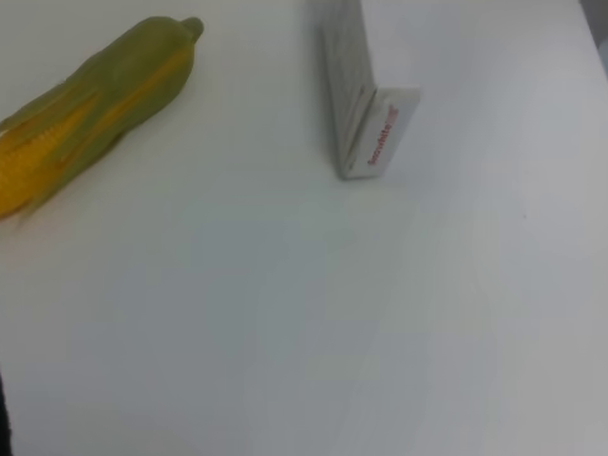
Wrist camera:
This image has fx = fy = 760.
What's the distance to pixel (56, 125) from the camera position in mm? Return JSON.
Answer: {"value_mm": 438}
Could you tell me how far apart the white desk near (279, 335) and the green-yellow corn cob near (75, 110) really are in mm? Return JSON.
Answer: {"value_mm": 177}
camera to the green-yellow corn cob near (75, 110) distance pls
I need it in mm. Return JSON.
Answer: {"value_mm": 444}
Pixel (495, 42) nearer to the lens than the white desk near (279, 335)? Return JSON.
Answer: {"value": false}
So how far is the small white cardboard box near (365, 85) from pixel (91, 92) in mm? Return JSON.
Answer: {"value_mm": 162}
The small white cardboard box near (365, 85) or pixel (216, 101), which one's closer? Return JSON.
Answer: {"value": "small white cardboard box near (365, 85)"}
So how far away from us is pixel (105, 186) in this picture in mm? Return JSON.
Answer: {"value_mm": 468}
